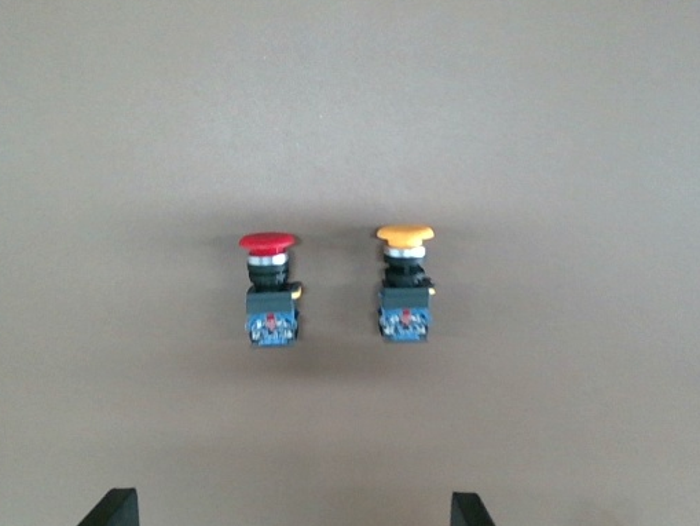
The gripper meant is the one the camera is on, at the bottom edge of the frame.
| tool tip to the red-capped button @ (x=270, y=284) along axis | 8.4 inches |
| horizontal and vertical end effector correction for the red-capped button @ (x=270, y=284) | 1.3 inches to the left, 2.1 inches up |
